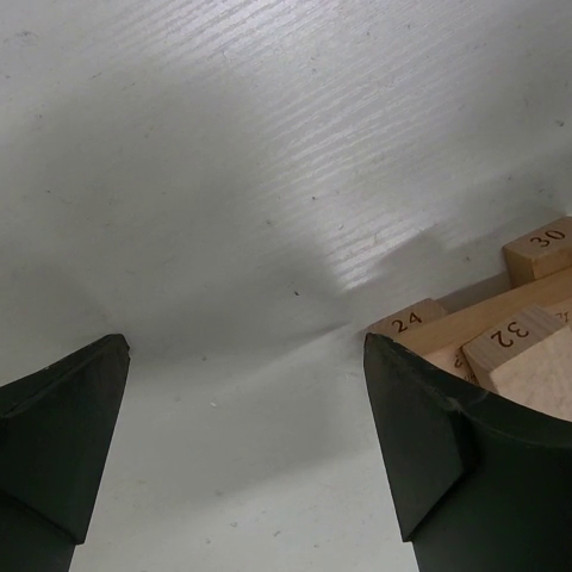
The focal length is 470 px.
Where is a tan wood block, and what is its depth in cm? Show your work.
Location: (422, 312)
Edge pixels: (375, 333), (439, 305)
Size in pixels = sqrt((439 - 375)^2 + (333 - 305)^2) = 70 px
Actual size: about 2.3 cm
Depth = focal length * actual size / size in pixels = 470 * 2.3 / 70 = 15.4 cm
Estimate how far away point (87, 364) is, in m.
0.118
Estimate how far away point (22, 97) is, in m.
0.118
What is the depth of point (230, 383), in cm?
16.3
